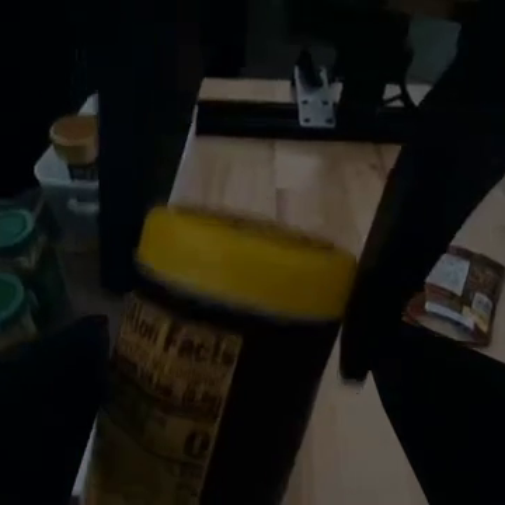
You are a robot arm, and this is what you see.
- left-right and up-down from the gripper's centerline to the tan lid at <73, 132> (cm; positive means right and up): [-14, 2]
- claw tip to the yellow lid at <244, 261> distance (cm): 3
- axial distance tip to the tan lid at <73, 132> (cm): 37
